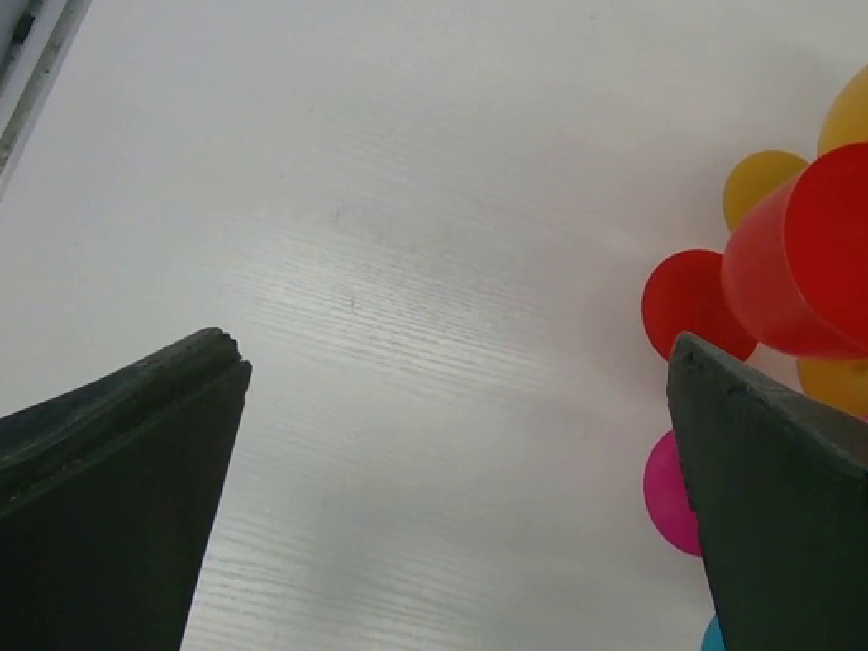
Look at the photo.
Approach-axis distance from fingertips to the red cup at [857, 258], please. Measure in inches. Close to 4.3 in.
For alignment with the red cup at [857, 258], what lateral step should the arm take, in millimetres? 163 mm right to line up with the red cup at [857, 258].
